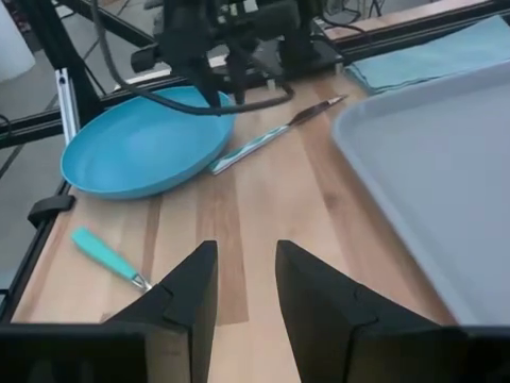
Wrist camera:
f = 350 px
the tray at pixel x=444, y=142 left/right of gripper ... right
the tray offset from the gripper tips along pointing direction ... 272 mm
